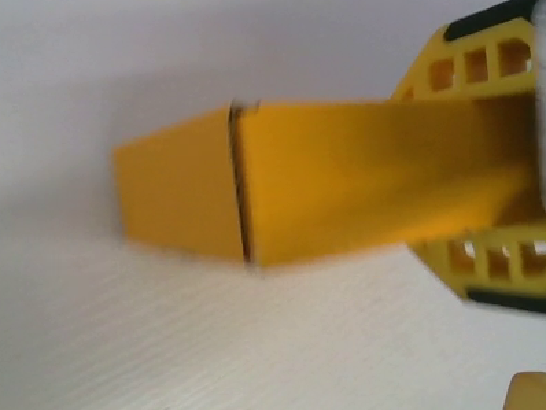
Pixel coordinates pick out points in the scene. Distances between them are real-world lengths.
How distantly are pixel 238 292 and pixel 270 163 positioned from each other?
0.375ft

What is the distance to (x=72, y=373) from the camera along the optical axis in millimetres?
186

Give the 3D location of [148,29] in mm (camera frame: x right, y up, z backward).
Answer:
(-60, 85, -256)

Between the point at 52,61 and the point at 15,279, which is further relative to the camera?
the point at 52,61

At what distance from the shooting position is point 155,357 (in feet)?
0.671

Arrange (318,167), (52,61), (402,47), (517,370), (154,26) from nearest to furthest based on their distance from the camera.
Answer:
1. (318,167)
2. (52,61)
3. (154,26)
4. (517,370)
5. (402,47)

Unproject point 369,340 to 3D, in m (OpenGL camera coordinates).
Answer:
(0.046, -0.065, -0.264)

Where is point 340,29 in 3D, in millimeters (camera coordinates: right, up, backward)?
(41, 106, -333)

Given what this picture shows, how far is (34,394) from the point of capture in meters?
0.177

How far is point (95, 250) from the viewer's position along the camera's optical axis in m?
0.206

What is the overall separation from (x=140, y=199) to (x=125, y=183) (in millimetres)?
18

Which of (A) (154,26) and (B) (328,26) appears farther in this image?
(B) (328,26)

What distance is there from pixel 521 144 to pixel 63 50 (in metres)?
0.183

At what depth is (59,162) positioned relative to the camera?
210mm

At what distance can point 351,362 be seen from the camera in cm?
25.4

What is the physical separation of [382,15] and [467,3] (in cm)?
10.2

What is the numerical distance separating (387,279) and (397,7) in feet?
0.637

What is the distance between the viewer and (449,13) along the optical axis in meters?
0.404

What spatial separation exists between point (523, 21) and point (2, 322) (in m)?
0.184

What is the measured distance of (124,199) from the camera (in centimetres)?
21.2

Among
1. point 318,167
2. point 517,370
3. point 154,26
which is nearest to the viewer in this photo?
point 318,167

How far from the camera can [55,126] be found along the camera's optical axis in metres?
0.214

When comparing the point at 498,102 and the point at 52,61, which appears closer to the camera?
the point at 498,102
